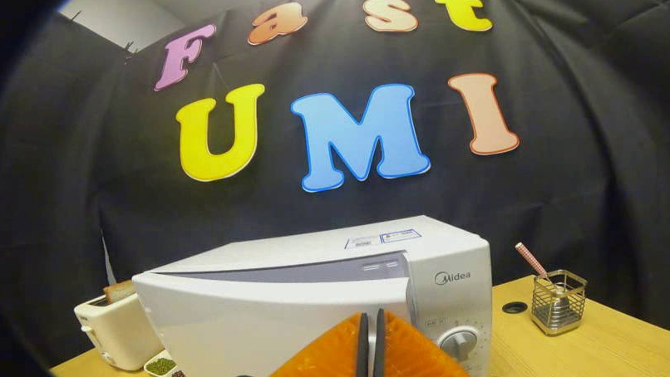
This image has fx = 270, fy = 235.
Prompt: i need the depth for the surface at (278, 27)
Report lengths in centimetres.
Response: roughly 80.1 centimetres

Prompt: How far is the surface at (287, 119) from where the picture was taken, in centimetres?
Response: roughly 73.6 centimetres

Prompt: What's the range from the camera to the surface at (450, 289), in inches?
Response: roughly 8.0 inches

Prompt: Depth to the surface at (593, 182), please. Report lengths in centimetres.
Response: roughly 49.9 centimetres

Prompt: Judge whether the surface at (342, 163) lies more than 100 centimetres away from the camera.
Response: no

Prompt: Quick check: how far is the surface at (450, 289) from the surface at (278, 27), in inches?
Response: roughly 40.1 inches

